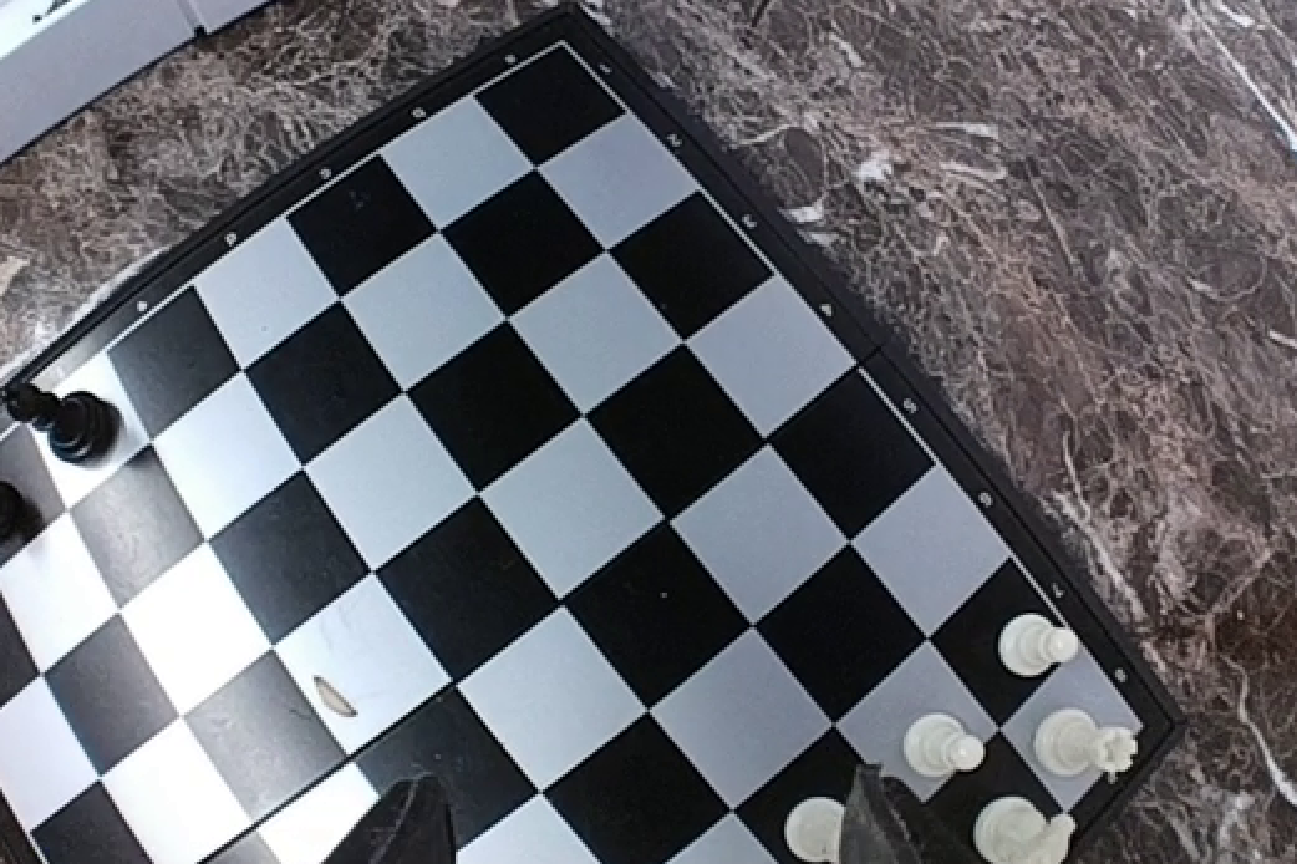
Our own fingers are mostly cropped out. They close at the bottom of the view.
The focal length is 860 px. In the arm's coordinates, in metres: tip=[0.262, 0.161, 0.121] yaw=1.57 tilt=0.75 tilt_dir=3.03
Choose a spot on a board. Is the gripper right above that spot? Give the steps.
Board: at (521, 481)
Where the gripper would land: (610, 741)
Error right in the picture ≈ -0.021 m
Error up in the picture ≈ 0.061 m
Picture right, in the arm's axes = (cos(yaw), sin(yaw)) = (cos(1.57), sin(1.57)) = (0.001, 1.000)
Picture up, in the arm's axes = (-sin(yaw), cos(yaw)) = (-1.000, 0.001)
Move = error right × picture right + error up × picture up = -0.021 × (0.001, 1.000) + 0.061 × (-1.000, 0.001) = (-0.061, -0.021) m
New position = tip + move = (0.262, 0.161) + (-0.061, -0.021) = (0.201, 0.140) m
Length of the move = √((-0.061)² + (-0.021)²) = 0.065 m
Lined up (within 0.02 m)? 0.065 ≥ 0.02, so no
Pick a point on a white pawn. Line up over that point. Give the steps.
White pawn: at (1034, 643)
Where the gripper would land: (610, 741)
Error right in the picture ≈ 0.102 m
Error up in the picture ≈ 0.017 m
Picture right, in the arm's axes = (cos(yaw), sin(yaw)) = (cos(1.57), sin(1.57)) = (0.001, 1.000)
Picture up, in the arm's axes = (-sin(yaw), cos(yaw)) = (-1.000, 0.001)
Move = error right × picture right + error up × picture up = 0.102 × (0.001, 1.000) + 0.017 × (-1.000, 0.001) = (-0.017, 0.102) m
New position = tip + move = (0.262, 0.161) + (-0.017, 0.102) = (0.245, 0.263) m
Length of the move = √((-0.017)² + 0.102²) = 0.103 m
Lined up before moving (within 0.02 m)? 0.103 ≥ 0.02, so no
